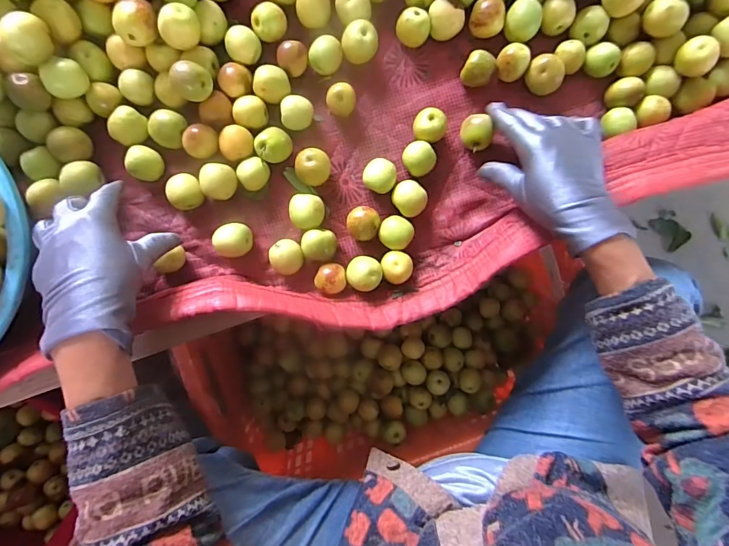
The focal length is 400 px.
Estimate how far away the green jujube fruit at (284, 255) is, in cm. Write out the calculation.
Opposite edges: (286, 238), (286, 276)
True size ≈ 3.7 cm
Size in the image = 276 - 238 = 38 px
Depth = focal length × true size / size in the image = 400 × 3.7 / 38 = 38.9 cm
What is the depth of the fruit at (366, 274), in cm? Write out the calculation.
Opposite edges: (345, 273), (382, 273)
True size ≈ 3.7 cm
Size in the image = 382 - 345 = 37 px
Depth = focal length × true size / size in the image = 400 × 3.7 / 37 = 40.0 cm
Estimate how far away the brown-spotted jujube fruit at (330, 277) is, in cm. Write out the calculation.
Opposite edges: (313, 279), (346, 279)
True size ≈ 3.3 cm
Size in the image = 346 - 313 = 33 px
Depth = focal length × true size / size in the image = 400 × 3.3 / 33 = 40.0 cm
